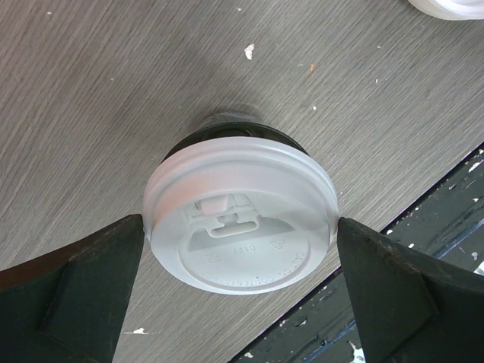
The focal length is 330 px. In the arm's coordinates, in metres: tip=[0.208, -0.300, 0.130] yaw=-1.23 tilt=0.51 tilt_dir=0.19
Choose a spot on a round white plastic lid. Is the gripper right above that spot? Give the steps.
Round white plastic lid: pixel (241, 214)
Spot straight below the gripper: (239, 221)
Offset right in the picture ≈ -0.001 m
Offset up in the picture ≈ 0.013 m
Picture right, in the arm's axes = (cos(yaw), sin(yaw)) = (cos(-1.23), sin(-1.23)) = (0.334, -0.942)
Picture up, in the arm's axes = (-sin(yaw), cos(yaw)) = (0.942, 0.334)
Move = offset right · picture right + offset up · picture up = -0.001 · (0.334, -0.942) + 0.013 · (0.942, 0.334) = (0.012, 0.005) m
New position = tip + move = (0.208, -0.300) + (0.012, 0.005) = (0.220, -0.295) m
Distance to move = √(0.012² + 0.005²) = 0.013 m
Lined up (within 0.02 m)? 0.013 < 0.02, so yes
